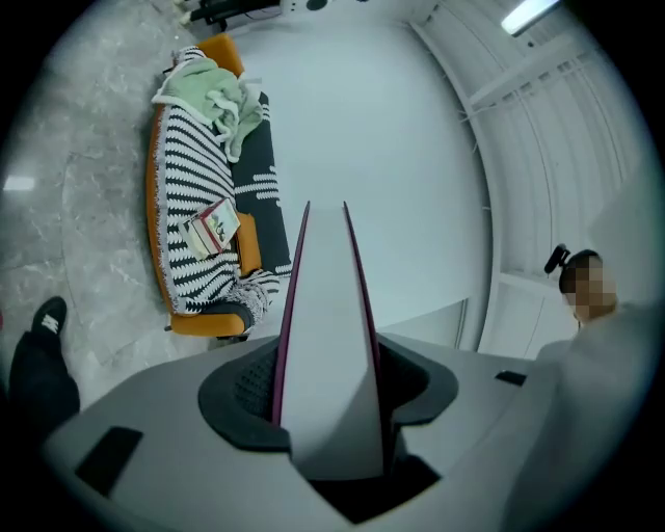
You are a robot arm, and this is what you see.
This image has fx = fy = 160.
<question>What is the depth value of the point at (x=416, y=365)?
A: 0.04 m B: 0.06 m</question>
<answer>B</answer>
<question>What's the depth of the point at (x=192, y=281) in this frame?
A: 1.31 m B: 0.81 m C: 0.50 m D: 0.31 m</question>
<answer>C</answer>
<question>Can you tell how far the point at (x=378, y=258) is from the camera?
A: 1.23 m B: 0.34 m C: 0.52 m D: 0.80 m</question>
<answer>A</answer>
